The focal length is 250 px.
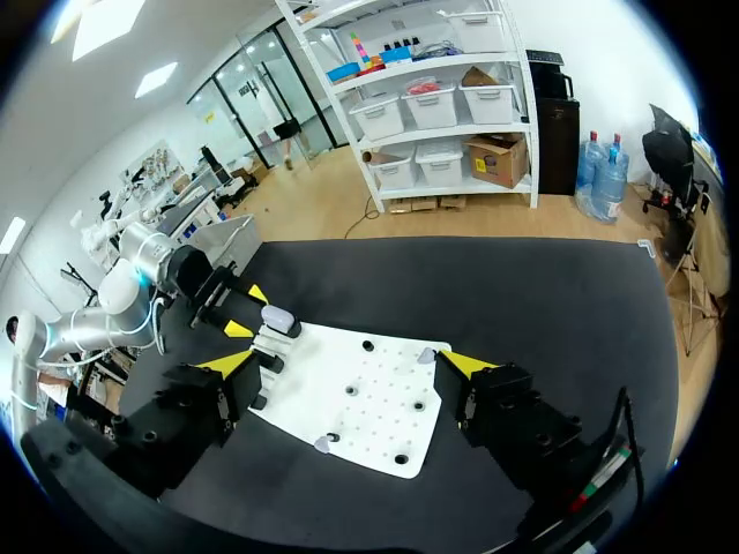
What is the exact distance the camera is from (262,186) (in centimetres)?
348.4

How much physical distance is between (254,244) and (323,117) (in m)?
3.29

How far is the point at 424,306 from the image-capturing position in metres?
0.31

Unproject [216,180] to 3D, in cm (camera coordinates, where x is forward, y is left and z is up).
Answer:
(332.4, 225.3, 144.2)

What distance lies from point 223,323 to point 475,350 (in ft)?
1.13

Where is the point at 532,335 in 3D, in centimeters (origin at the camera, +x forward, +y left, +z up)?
(22.0, -20.4, -7.6)

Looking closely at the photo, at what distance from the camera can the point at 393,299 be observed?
33.6cm

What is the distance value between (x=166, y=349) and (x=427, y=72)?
195.7 centimetres

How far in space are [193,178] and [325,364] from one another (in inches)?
176.03

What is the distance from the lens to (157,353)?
468mm

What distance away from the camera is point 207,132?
343.1cm

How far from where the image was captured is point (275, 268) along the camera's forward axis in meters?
0.50

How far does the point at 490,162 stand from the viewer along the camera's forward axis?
121.0 cm

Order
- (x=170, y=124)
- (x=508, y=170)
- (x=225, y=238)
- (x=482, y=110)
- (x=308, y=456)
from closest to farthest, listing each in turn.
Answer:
(x=308, y=456), (x=225, y=238), (x=482, y=110), (x=508, y=170), (x=170, y=124)

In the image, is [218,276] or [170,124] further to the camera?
[170,124]

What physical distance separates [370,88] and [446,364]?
1.96 metres

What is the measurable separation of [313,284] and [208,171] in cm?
392.4

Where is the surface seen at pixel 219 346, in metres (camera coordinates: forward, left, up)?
(0.403, 0.261, -0.150)

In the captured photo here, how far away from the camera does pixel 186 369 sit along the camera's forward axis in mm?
64

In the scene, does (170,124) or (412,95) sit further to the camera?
(170,124)

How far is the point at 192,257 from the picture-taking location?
29.9cm

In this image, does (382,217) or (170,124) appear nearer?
(382,217)

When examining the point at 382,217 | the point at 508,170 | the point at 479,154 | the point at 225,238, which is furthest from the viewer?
the point at 382,217
